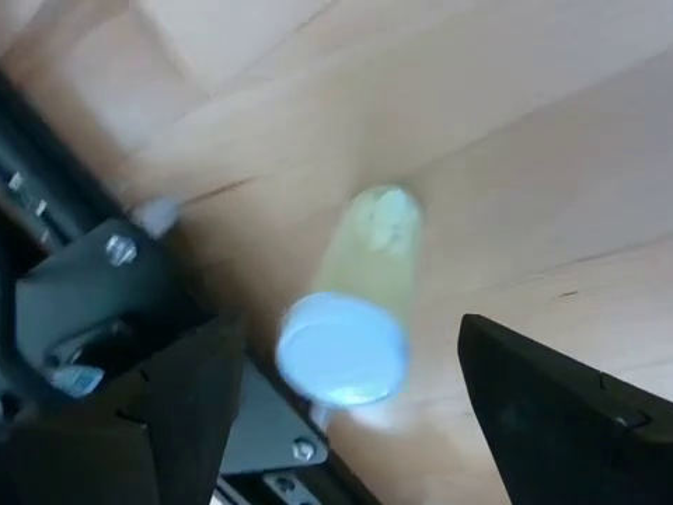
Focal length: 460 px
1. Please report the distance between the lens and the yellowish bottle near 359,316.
around 9.0 cm
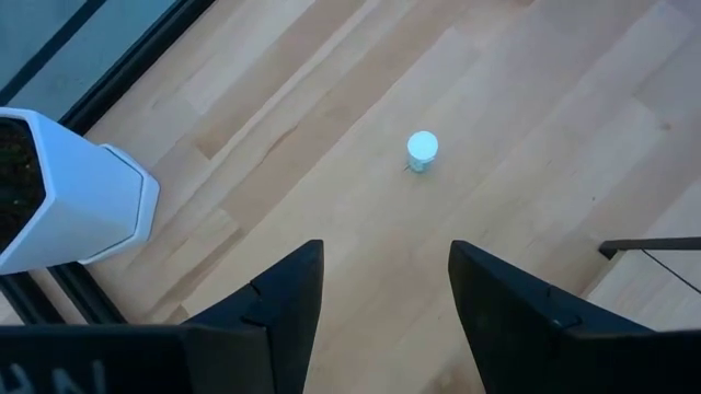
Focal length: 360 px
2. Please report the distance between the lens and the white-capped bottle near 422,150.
around 31.3 cm
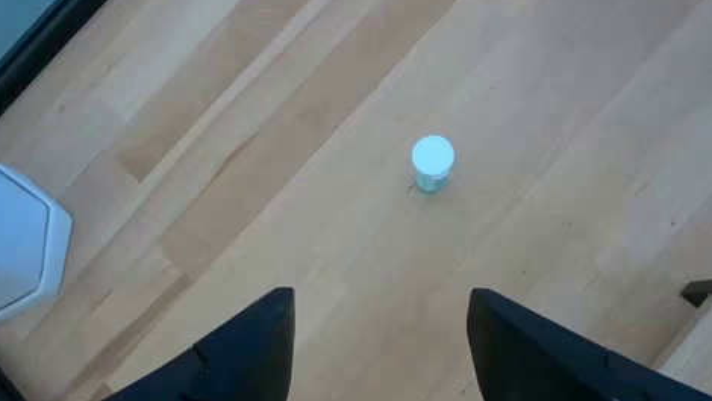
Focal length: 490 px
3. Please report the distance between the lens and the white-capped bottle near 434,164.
around 31.7 cm
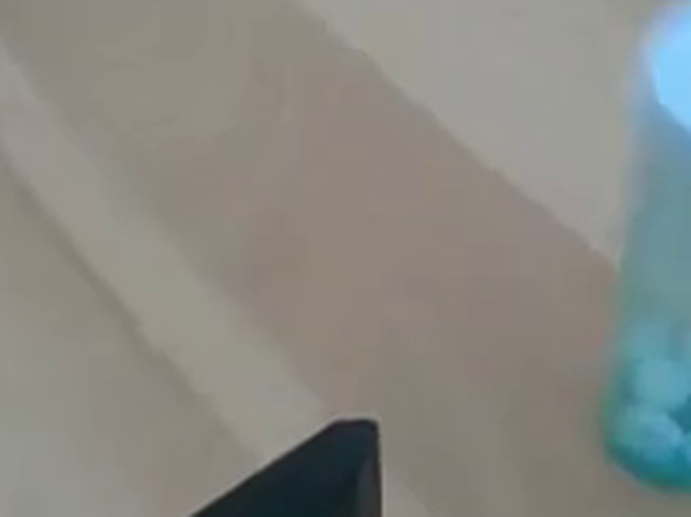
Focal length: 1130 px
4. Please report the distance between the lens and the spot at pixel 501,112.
around 19.4 cm
